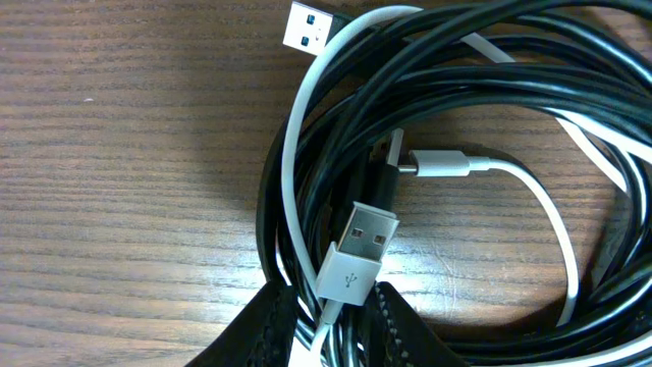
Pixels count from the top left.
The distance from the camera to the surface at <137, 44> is 10.5cm.
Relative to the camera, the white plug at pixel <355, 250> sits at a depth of 8.4cm.
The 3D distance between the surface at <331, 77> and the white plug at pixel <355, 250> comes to 4.6cm.
